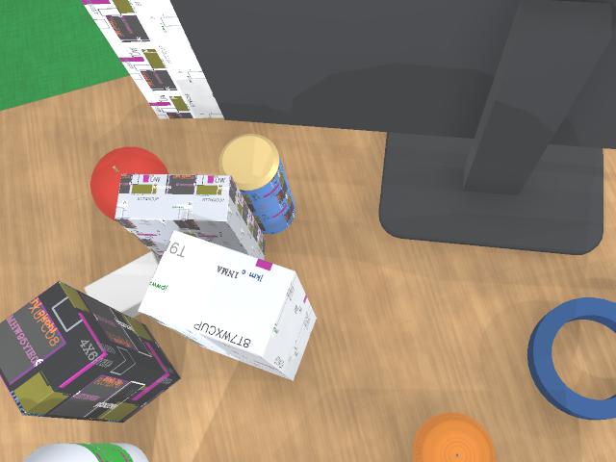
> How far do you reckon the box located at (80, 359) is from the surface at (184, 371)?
Around 0.195 meters.
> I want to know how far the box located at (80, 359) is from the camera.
Around 0.457 meters.
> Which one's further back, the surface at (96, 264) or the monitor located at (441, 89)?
The surface at (96, 264).
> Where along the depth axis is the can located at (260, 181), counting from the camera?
Around 0.551 meters.
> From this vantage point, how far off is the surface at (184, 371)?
Around 0.642 meters.
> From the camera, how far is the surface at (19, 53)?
Around 1.703 meters.
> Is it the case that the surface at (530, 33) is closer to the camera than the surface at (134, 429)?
Yes.
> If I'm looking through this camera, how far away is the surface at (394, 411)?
Around 0.611 meters.
